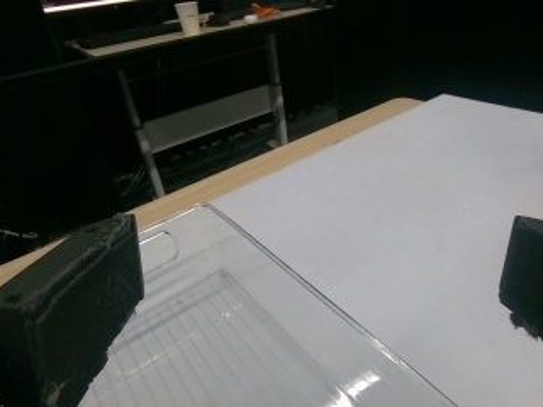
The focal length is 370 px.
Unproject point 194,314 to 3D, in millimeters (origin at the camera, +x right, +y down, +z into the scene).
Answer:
(-66, 96, 321)

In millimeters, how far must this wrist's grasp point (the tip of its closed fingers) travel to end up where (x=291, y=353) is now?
193

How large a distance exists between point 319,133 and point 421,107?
0.190m

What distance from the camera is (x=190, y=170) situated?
2.046 m

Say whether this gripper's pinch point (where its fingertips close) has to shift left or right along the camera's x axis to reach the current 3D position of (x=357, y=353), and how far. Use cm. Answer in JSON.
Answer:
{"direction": "right", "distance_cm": 3.2}

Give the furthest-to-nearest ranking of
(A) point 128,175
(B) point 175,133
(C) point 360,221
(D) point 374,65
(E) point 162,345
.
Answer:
(A) point 128,175, (B) point 175,133, (D) point 374,65, (C) point 360,221, (E) point 162,345

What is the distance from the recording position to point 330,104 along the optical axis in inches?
103.90

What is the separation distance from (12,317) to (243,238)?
0.748ft

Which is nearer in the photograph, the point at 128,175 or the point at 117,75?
the point at 117,75

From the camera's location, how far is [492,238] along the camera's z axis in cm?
34.9

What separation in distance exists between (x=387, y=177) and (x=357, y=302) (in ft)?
0.704

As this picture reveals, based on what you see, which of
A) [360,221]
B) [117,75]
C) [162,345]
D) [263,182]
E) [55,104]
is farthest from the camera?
[117,75]

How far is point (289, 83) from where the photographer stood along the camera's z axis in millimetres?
2394

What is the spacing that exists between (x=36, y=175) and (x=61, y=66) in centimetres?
51.6

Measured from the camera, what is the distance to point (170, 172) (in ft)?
6.757

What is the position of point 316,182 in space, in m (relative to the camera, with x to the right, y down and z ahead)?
(0.059, -0.028, 0.481)

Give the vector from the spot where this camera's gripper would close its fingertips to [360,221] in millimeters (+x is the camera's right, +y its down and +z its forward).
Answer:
(83, 12, 287)

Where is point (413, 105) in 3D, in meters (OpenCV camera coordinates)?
(0.281, -0.193, 0.715)

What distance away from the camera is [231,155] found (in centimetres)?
215.4

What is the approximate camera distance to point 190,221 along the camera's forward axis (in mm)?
337

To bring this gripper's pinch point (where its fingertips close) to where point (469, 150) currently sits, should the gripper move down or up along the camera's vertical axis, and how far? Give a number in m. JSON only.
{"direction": "up", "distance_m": 0.082}

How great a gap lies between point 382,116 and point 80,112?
42.11 inches

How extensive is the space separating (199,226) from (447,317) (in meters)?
0.226

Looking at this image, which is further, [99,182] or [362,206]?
[99,182]

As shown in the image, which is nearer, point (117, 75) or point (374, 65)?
point (374, 65)

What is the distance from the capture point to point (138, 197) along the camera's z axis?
72.11 inches

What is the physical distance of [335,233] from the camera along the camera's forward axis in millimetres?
389
